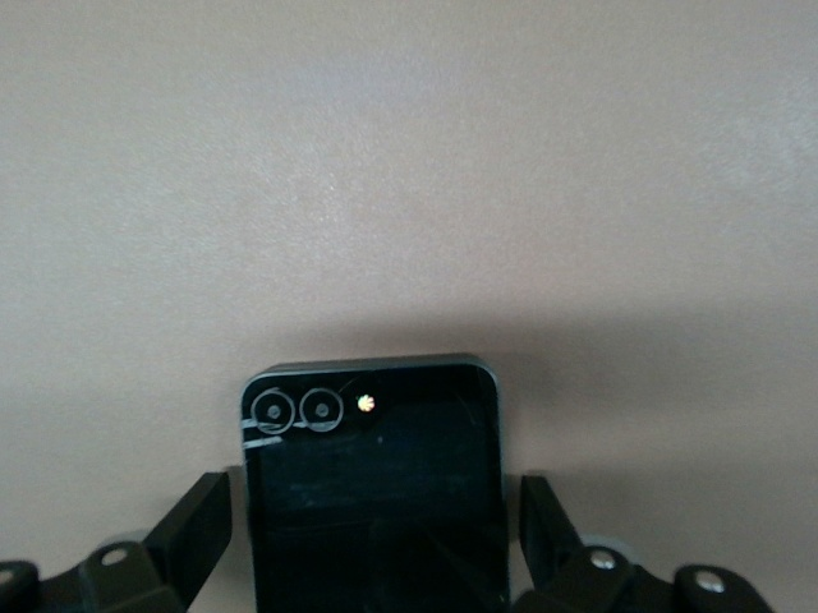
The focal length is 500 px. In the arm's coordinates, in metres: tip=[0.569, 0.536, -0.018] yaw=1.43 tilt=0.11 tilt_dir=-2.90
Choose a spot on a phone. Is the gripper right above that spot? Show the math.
Phone: at (373, 465)
Spot straight below the gripper: (379, 488)
Offset right in the image ≈ 0.002 m
Offset up in the image ≈ 0.017 m
Image right, in the arm's axes = (cos(yaw), sin(yaw)) = (cos(1.43), sin(1.43)) = (0.140, 0.990)
Image up, in the arm's axes = (-sin(yaw), cos(yaw)) = (-0.990, 0.140)
Move = offset right · image right + offset up · image up = 0.002 · (0.140, 0.990) + 0.017 · (-0.990, 0.140) = (-0.017, 0.004) m
New position = tip + move = (0.569, 0.536) + (-0.017, 0.004) = (0.552, 0.540) m
Distance to move = √((-0.017)² + 0.004²) = 0.017 m
Lined up (within 0.02 m)? 0.017 < 0.02, so yes
